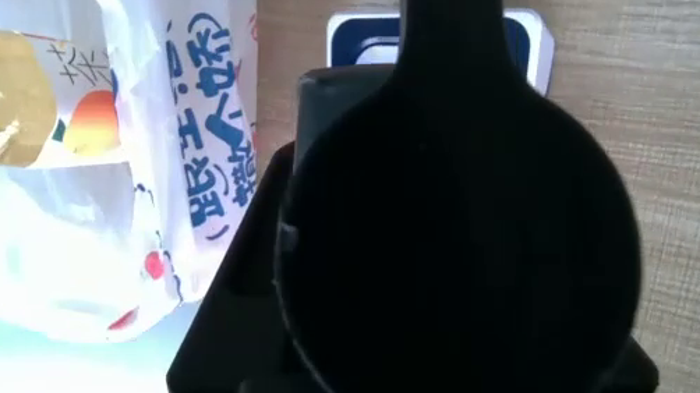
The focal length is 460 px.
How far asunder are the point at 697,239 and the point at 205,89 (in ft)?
0.79

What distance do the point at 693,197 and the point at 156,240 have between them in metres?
0.25

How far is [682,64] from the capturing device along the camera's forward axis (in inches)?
7.85

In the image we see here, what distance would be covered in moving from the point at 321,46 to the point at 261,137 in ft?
0.23

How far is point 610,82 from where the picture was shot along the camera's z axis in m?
0.21

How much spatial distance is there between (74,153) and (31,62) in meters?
0.05

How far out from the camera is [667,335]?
21.1 cm

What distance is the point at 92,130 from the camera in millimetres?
232

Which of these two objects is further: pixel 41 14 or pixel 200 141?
pixel 41 14

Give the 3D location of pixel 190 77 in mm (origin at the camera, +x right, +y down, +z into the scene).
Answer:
(-80, -60, 224)

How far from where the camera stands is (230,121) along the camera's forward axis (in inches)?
9.79

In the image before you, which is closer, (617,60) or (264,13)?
(617,60)

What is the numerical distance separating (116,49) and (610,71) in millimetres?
227

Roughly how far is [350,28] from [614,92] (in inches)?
5.39

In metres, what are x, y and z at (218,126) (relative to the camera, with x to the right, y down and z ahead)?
(-0.071, -0.038, 0.243)

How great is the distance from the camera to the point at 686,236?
20.4 centimetres

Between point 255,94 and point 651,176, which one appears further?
point 255,94

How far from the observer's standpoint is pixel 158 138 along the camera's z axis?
0.21 m

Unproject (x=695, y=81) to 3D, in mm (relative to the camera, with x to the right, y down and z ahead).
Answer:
(148, -50, 198)

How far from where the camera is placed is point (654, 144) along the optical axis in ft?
0.68

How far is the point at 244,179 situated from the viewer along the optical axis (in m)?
0.26
